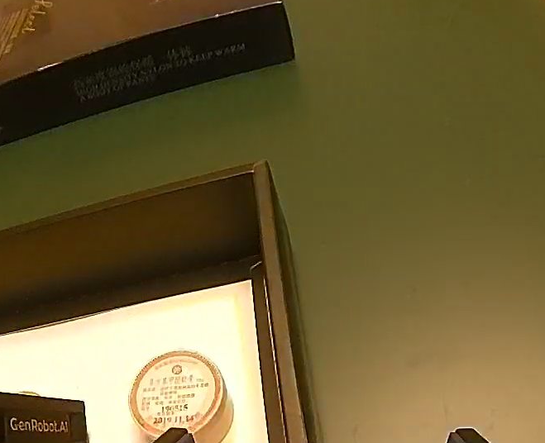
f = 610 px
Query: Is it more than 90 cm from the camera to the spot at 408,14? Write 1 for yes and 0 for no.
Result: 0
Query: In this photo, does the spot at 265,82 lie less than 100 cm from the point the shot was taken from? Write 1 for yes and 0 for no.
Result: 1
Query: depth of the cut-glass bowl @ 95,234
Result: I can't spot any cut-glass bowl.
